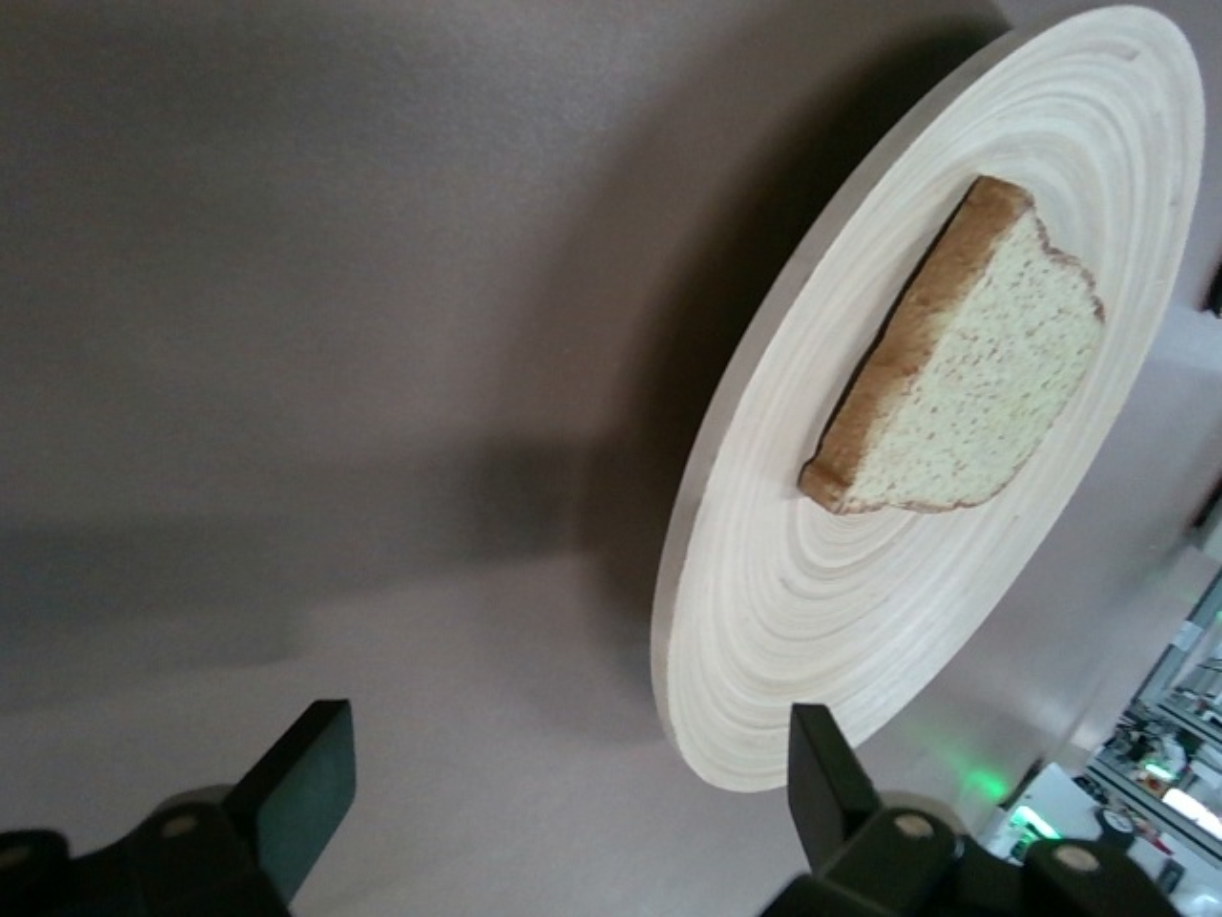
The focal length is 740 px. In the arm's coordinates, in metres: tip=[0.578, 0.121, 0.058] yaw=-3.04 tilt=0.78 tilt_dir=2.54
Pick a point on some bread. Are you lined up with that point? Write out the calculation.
Bread: pixel (990, 339)
Spot straight below the gripper: (450, 604)
Offset right in the picture ≈ 0.199 m
Offset up in the picture ≈ 0.037 m
Picture right, in the arm's axes = (cos(yaw), sin(yaw)) = (cos(-3.04), sin(-3.04)) = (-0.995, -0.101)
Picture up, in the arm's axes = (-sin(yaw), cos(yaw)) = (0.101, -0.995)
Move = offset right × picture right + offset up × picture up = 0.199 × (-0.995, -0.101) + 0.037 × (0.101, -0.995) = (-0.194, -0.057) m
Goal = tip + move = (0.578, 0.121) + (-0.194, -0.057) = (0.384, 0.064) m
Length of the move = √((-0.194)² + (-0.057)²) = 0.202 m
Lined up (within 0.02 m)? 0.202 ≥ 0.02, so no
